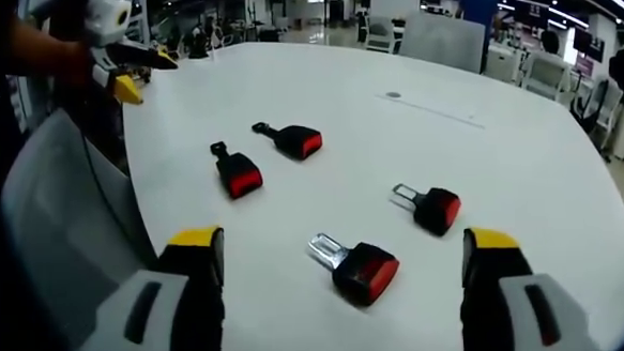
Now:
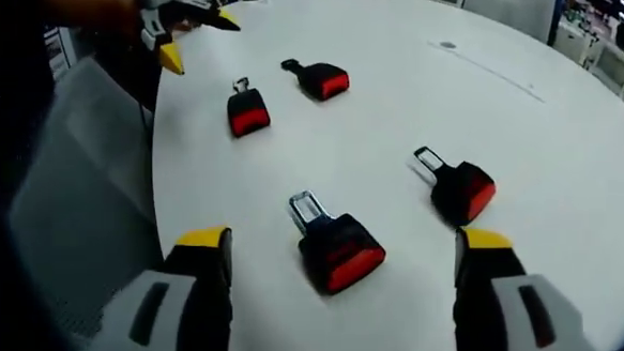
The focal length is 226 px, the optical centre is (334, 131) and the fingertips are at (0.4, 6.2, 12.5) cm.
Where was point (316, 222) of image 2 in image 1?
[338, 254]
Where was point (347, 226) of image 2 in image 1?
[365, 250]
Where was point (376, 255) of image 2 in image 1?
[394, 266]
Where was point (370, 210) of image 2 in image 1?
[373, 238]
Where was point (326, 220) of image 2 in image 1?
[346, 251]
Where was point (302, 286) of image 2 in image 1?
[342, 306]
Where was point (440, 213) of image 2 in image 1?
[425, 228]
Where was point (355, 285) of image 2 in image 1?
[382, 294]
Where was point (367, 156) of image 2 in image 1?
[356, 199]
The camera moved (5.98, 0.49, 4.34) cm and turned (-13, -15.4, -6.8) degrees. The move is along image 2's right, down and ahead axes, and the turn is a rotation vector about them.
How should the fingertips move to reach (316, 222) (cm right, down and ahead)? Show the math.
In image 1: (338, 254)
Lens distortion: large, but it has little effect on this depth
Without the rotation = (338, 254) rotated by (13, 15.4, 6.8) degrees = (386, 200)
Parallax in x = 386 − 316 = 70 px
Pixels from centre = 386 − 334 = 52 px
Depth = (focal length × move right − pixels from centre × move ahead) / parallax = (226 × 5.98 − 52 × 4.34) / 70 = (1351.48 − 225.68) / 70 = 1125.8 / 70 = 16.1 cm
Right of the camera ≈ -1.4 cm
Down from the camera ≈ 6.8 cm
Offset = (right, down, depth) − fingertips = (-1.4, 6.8, 16.1) − (0.4, 6.2, 12.5) = (-1.8, 0.6, 3.6) cm
Between the fingers? no
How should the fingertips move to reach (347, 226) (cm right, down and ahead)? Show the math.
In image 1: (365, 250)
Lens distortion: large, but it has little effect on this depth
Without the rotation = (365, 250) rotated by (13, 15.4, 6.8) degrees = (413, 202)
Parallax in x = 413 − 347 = 66 px
Pixels from centre = 413 − 334 = 79 px
Depth = (focal length × move right − pixels from centre × move ahead) / parallax = (226 × 5.98 − 79 × 4.34) / 66 = (1351.48 − 342.86) / 66 = 1008.62 / 66 = 15.3 cm
Right of the camera ≈ 0.9 cm
Down from the camera ≈ 6.8 cm
Offset = (right, down, depth) − fingertips = (0.9, 6.8, 15.3) − (0.4, 6.2, 12.5) = (0.5, 0.6, 2.8) cm
Between the fingers? no
